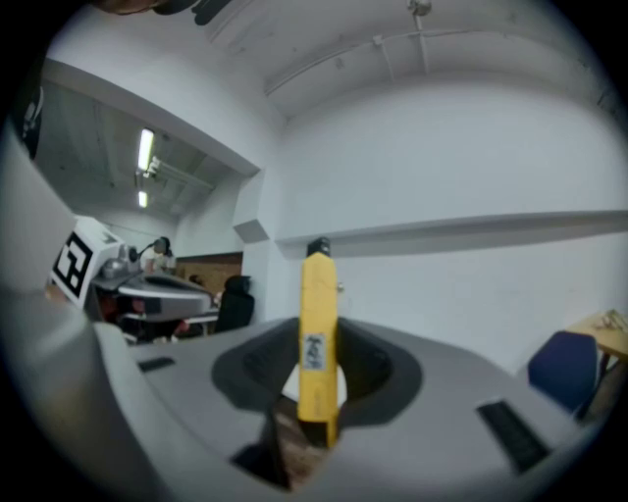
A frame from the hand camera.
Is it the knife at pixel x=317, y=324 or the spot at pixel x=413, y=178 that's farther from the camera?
spot at pixel x=413, y=178
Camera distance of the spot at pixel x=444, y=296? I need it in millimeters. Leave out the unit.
633
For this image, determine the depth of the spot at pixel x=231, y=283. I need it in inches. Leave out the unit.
44.5
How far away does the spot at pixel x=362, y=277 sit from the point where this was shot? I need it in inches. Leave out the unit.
35.7
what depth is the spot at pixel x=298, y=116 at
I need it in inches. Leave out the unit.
58.5
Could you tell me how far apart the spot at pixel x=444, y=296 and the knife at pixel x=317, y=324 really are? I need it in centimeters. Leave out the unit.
89.7
